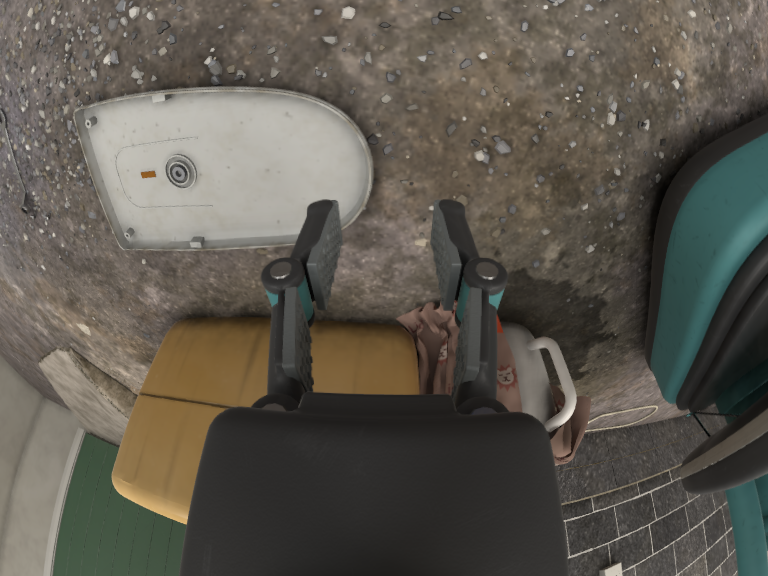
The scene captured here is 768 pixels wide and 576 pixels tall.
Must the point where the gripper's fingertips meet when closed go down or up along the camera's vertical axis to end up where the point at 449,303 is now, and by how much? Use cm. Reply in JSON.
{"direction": "down", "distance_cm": 2.6}

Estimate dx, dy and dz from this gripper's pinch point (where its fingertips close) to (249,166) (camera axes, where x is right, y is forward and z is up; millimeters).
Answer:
(-131, 142, 97)

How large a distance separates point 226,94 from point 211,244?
0.174 m

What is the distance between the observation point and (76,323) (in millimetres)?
493

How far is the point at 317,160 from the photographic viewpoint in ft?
0.903

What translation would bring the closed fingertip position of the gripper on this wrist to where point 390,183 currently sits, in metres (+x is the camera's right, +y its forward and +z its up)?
(0.006, 0.161, 0.079)

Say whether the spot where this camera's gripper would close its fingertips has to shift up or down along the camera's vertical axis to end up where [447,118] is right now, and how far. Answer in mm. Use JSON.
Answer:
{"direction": "up", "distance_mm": 126}

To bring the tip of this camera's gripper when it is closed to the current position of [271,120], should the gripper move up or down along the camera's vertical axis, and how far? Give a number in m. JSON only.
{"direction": "up", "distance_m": 0.127}

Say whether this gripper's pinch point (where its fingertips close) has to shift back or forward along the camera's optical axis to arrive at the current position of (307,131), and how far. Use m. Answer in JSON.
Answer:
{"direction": "forward", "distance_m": 0.120}

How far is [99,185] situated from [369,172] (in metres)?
0.327

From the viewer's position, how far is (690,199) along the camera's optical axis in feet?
0.691

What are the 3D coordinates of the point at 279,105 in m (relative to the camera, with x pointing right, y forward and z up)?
(-0.090, 0.236, 0.157)

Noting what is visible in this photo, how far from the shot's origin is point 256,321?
0.423 meters

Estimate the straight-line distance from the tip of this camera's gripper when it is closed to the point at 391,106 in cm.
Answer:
17.1

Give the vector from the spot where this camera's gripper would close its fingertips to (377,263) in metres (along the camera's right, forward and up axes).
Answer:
(-0.008, 0.233, 0.008)

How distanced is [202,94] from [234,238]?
0.165 m

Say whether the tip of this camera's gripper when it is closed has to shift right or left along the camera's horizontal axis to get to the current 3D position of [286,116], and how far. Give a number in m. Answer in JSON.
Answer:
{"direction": "left", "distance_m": 0.086}

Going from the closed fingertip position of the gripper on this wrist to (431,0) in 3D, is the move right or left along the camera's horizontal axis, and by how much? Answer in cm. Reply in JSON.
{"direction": "right", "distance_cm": 3.6}

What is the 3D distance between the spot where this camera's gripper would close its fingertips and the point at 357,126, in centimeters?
15.8

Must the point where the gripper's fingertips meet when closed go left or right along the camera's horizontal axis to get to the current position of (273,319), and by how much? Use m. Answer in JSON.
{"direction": "left", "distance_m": 0.036}
